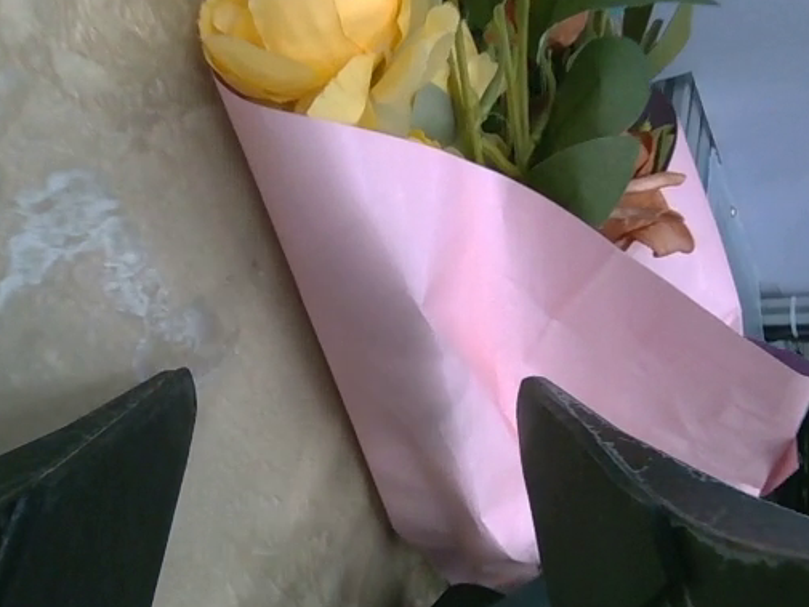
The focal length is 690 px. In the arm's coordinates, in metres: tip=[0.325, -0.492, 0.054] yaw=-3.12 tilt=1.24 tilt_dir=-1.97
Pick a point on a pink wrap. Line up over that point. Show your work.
Pink wrap: at (502, 351)
Going straight down, the gripper lands at: (237, 390)
Offset right in the picture ≈ 0.049 m
Offset up in the picture ≈ 0.011 m
Picture right, in the arm's axes = (cos(yaw), sin(yaw)) = (cos(-3.12), sin(-3.12)) = (-1.000, -0.022)
Picture up, in the arm's axes = (-sin(yaw), cos(yaw)) = (0.022, -1.000)
Move = offset right × picture right + offset up × picture up = 0.049 × (-1.000, -0.022) + 0.011 × (0.022, -1.000) = (-0.049, -0.012) m
Target = tip + move = (0.325, -0.492) + (-0.049, -0.012) = (0.276, -0.504) m
Distance to move = √((-0.049)² + (-0.012)²) = 0.050 m
Lined up already (within 0.02 m)? 0.050 ≥ 0.02, so no
